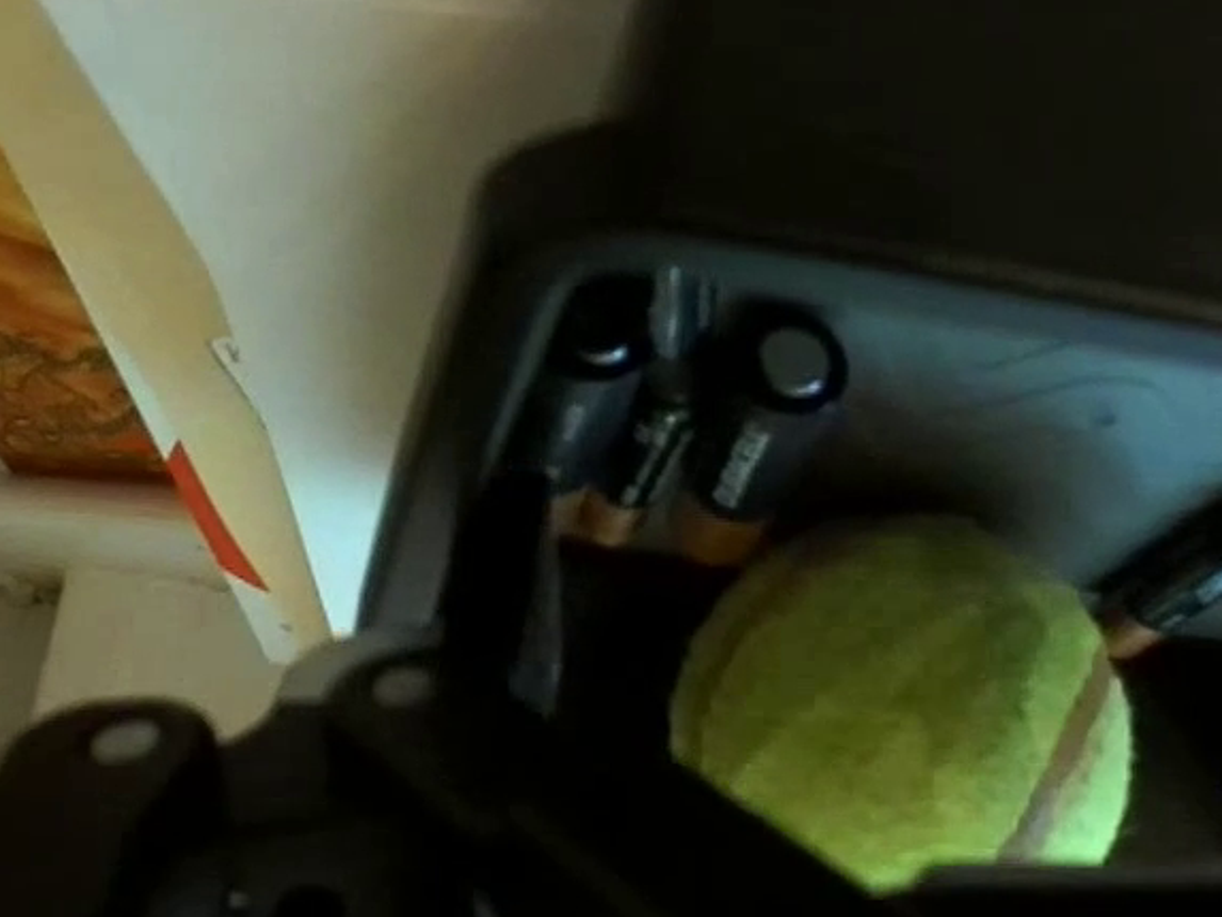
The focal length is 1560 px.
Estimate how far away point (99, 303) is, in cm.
22.7
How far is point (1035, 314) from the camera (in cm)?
10.4
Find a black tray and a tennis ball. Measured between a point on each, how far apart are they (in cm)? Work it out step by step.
Black tray: at (1188, 114), depth ≈ 12.1 cm
Tennis ball: at (903, 700), depth ≈ 19.7 cm
Difference across the image ≈ 6.5 cm
Depth difference = 19.7 - 12.1 = 7.6 cm
Distance = sqrt(difference across the image^2 + depth difference^2) = sqrt(6.5^2 + 7.6^2) = 10.0 cm
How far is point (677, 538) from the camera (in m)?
0.223
